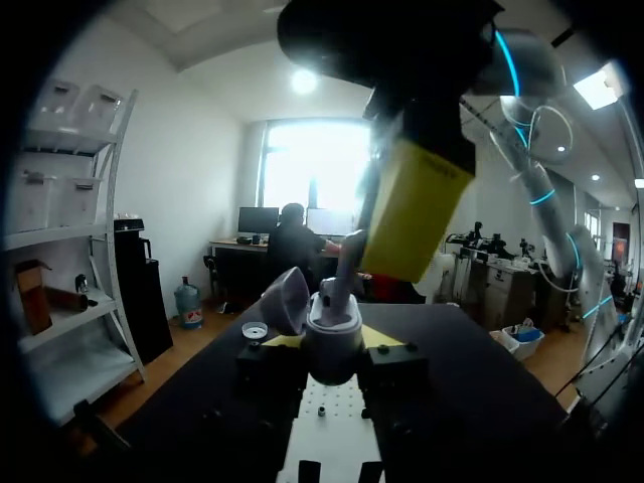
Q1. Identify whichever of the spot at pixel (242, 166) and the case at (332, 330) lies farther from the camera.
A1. The spot at pixel (242, 166).

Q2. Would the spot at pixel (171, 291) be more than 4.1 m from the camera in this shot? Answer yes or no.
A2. No.

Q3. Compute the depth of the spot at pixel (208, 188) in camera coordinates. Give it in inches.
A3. 84.9 in.

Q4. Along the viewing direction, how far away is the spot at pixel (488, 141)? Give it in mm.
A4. 1892 mm.

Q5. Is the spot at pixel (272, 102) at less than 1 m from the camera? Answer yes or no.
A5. No.

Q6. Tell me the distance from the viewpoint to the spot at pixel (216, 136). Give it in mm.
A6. 2097 mm.

